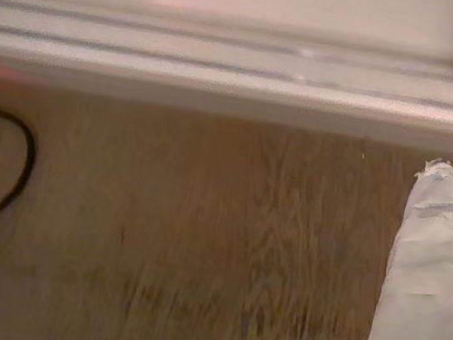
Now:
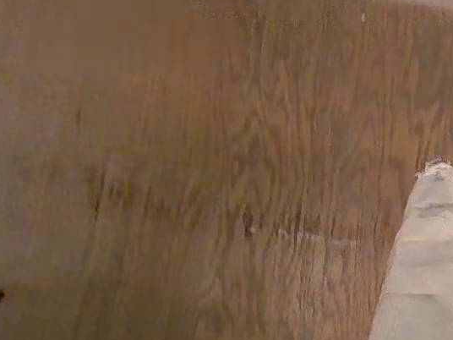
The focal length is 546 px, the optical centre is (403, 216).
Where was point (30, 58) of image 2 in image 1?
[90, 187]
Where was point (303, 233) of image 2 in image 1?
[308, 331]
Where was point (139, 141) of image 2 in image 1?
[171, 253]
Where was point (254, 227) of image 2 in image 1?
[265, 326]
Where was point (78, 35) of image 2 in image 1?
[131, 169]
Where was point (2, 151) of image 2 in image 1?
[53, 261]
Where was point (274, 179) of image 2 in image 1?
[285, 284]
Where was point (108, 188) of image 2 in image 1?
[140, 292]
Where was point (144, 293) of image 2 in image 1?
out of view
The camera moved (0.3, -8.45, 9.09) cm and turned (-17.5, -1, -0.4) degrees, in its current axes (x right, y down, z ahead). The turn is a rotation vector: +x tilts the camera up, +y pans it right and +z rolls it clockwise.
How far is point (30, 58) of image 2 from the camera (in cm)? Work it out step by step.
Same point in image 1: (90, 187)
Lens distortion: small
With the camera's turn undone = (90, 187) rotated by (17.5, 1, 0.4) degrees = (83, 10)
Parallax in x = 83 - 30 = 53 px
Pixels from centre = 83 - 403 = -320 px
Depth = (focal length × move right - pixels from centre × move ahead) / parallax = (546 × 0.3 - (-320) × 9.09) / 53 = (163.8 - (-2908.8)) / 53 = 3072.6 / 53 = 58.0 cm
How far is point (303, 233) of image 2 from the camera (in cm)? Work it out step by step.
Same point in image 1: (308, 331)
Lens distortion: small
With the camera's turn undone = (308, 331) rotated by (17.5, 1, 0.4) degrees = (319, 162)
Parallax in y = 162 - 233 = -71 px
Pixels from centre = 162 - 216 = -54 px
Depth = (focal length × move down - pixels from centre × move ahead) / parallax = (546 × (-8.45) - (-54) × 9.09) / (-71) = (-4613.7 - (-490.86)) / (-71) = -4122.84 / (-71) = 58.1 cm
